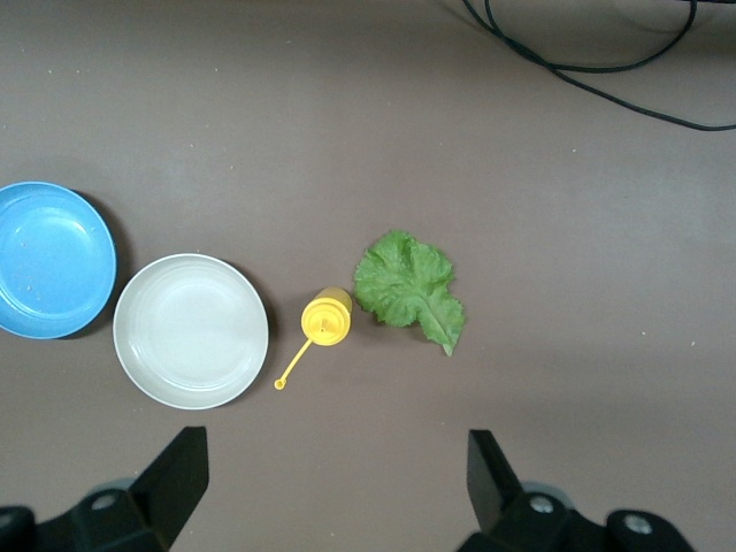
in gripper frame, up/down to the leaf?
Up 1.7 cm.
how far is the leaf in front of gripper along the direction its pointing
39.9 cm.
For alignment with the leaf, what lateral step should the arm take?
Right 5.8 cm.
